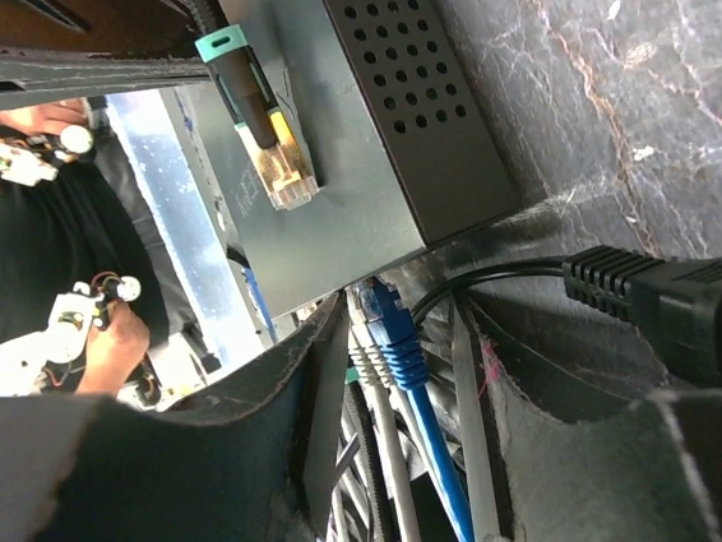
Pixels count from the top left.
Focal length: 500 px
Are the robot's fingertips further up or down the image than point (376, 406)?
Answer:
In the image, the robot's fingertips appear further up.
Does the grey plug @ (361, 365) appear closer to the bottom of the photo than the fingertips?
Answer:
Yes.
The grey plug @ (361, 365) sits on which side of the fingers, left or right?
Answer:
I'm going with left.
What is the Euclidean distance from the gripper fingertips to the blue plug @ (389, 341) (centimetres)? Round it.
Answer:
It's 1 cm.
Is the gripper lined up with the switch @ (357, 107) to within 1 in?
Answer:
no
